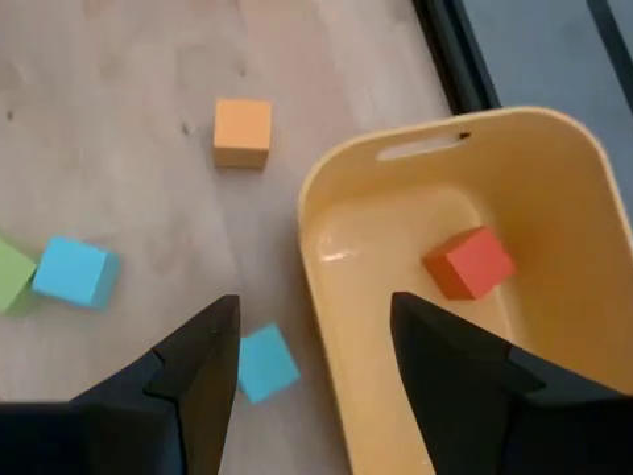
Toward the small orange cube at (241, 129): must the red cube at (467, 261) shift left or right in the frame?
left

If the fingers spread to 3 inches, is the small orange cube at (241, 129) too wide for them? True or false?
False

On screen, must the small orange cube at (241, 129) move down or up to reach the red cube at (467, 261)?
down

